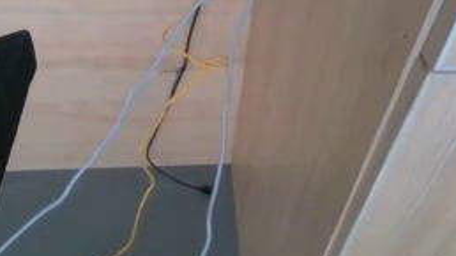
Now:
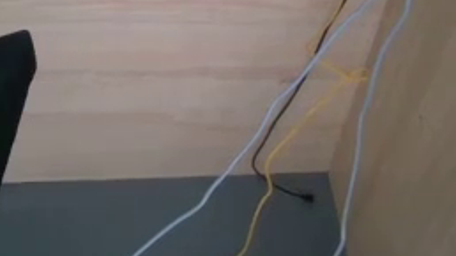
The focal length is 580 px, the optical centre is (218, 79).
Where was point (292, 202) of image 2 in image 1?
[189, 194]
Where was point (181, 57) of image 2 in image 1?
[51, 46]
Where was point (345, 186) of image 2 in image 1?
[237, 178]
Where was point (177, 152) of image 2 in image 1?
[71, 143]
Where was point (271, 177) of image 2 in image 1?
[171, 169]
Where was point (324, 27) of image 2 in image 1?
[191, 16]
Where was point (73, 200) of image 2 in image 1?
out of view
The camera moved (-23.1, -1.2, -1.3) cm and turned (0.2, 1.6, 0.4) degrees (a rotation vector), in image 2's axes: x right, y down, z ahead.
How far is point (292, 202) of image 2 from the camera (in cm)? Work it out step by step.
Same point in image 1: (189, 194)
Lens distortion: small
With the camera's turn undone = (189, 194) rotated by (-0.2, -1.6, -0.4) degrees = (174, 197)
Parallax in x = 174 − 292 = -118 px
Pixels from centre = 174 − 218 = -44 px
Depth = (focal length × move right − pixels from centre × move ahead) / parallax = (580 × (-23.1) − (-44) × (-1.3)) / (-118) = (-13398 − 57.2) / (-118) = -13455.2 / (-118) = 114.0 cm
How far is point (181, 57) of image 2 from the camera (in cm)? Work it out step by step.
Same point in image 1: (51, 46)
Lens distortion: small
With the camera's turn undone = (51, 46) rotated by (-0.2, -1.6, -0.4) degrees = (33, 49)
Parallax in x = 33 − 181 = -148 px
Pixels from centre = 33 − 218 = -185 px
Depth = (focal length × move right − pixels from centre × move ahead) / parallax = (580 × (-23.1) − (-185) × (-1.3)) / (-148) = (-13398 − 240.5) / (-148) = -13638.5 / (-148) = 92.2 cm
